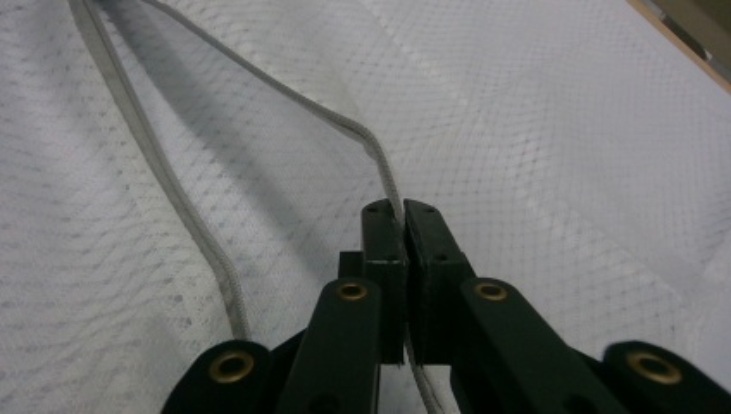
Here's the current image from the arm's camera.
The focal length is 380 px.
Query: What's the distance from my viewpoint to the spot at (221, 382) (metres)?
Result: 0.053 m.
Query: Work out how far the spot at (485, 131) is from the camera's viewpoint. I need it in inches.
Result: 7.3 in.
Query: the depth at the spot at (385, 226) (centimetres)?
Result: 9.4 cm.
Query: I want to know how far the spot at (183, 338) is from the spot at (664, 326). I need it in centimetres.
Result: 19.3 cm.
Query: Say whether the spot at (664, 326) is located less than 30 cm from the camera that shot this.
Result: Yes.
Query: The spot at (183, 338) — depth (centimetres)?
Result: 10.6 cm.
